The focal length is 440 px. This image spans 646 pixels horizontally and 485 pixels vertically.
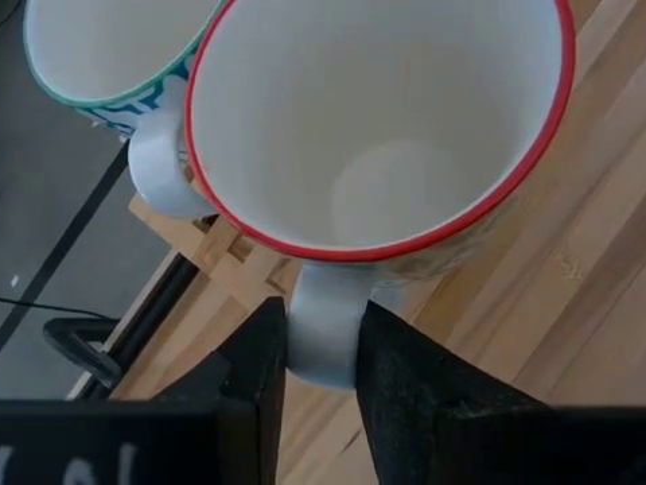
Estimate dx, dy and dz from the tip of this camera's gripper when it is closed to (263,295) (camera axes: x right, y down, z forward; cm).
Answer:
(-2.9, 0.5, 9.5)

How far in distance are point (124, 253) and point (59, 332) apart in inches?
47.21

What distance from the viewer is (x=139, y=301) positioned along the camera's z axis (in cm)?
40.9

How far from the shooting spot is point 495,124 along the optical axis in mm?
112

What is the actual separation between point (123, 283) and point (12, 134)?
3.211 feet

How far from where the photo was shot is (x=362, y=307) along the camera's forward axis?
99mm

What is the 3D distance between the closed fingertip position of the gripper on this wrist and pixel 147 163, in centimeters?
6.8

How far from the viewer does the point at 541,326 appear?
20.1 cm

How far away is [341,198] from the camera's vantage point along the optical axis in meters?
0.131

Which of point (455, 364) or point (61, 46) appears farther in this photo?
point (61, 46)

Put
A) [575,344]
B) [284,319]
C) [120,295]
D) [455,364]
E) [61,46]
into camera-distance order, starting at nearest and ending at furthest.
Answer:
[455,364] → [284,319] → [61,46] → [575,344] → [120,295]

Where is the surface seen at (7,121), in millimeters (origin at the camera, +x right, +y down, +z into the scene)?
(-1432, -547, 1843)

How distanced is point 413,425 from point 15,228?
2099mm

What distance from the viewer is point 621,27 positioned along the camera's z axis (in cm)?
21.5

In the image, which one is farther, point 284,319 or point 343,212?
point 343,212

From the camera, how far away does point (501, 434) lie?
47 millimetres

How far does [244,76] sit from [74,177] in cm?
185.1

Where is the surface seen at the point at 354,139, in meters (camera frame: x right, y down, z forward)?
(0.009, -0.031, 0.132)

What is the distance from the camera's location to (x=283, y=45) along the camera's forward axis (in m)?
0.114

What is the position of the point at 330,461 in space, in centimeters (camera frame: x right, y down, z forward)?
(0.5, 17.4, 34.4)

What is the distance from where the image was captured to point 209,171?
9.6cm

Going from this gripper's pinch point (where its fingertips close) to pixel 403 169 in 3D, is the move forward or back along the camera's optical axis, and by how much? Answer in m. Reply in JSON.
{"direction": "forward", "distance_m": 0.021}

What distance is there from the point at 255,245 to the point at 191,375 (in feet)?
0.480

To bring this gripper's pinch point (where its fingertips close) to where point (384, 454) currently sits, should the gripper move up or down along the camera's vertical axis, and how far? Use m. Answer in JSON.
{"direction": "down", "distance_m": 0.019}

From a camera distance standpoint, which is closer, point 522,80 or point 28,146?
point 522,80

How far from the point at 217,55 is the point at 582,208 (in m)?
0.176

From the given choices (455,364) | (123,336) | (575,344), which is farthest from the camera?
(123,336)
